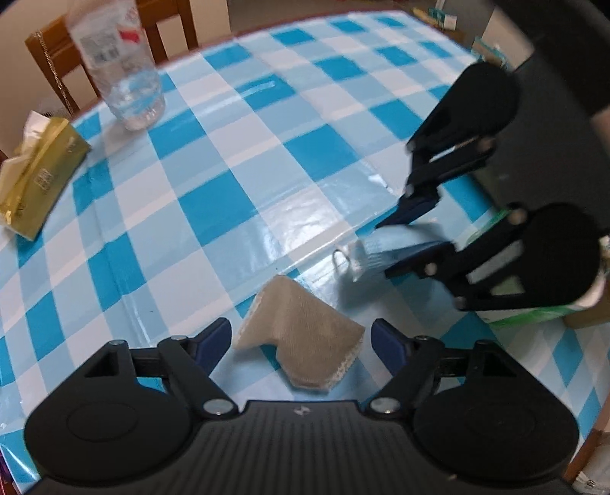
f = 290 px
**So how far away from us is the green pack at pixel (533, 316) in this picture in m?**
~0.151 m

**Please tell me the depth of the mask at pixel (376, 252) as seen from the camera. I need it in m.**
~0.158 m

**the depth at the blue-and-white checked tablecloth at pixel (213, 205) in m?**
~0.231 m

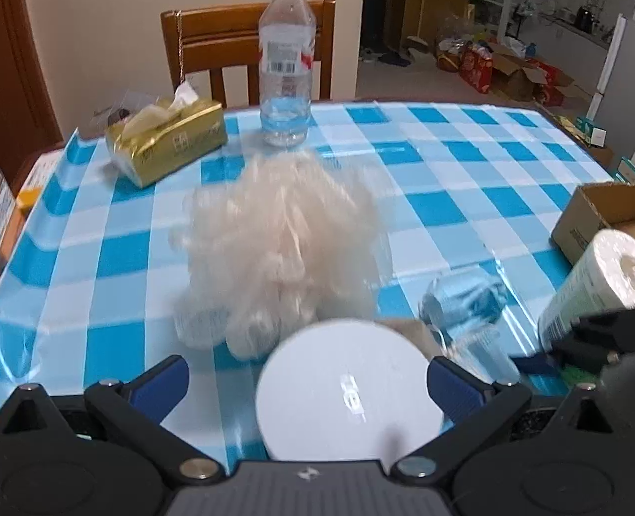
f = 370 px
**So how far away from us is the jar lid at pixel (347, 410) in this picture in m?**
~0.172 m

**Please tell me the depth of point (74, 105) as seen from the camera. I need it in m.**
~1.596 m

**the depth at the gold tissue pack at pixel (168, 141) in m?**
~0.386 m

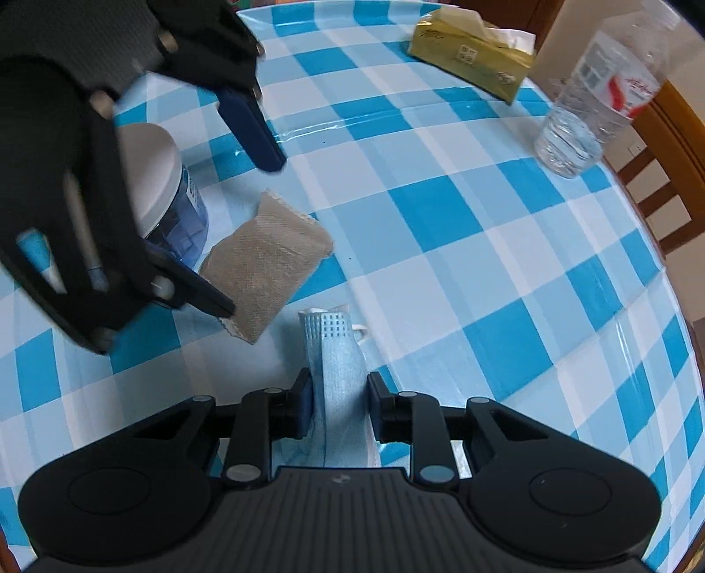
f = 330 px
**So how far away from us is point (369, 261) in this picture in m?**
~0.208 m

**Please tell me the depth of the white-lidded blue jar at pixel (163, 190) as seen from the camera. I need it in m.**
~0.139 m

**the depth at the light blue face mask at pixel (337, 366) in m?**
~0.132 m

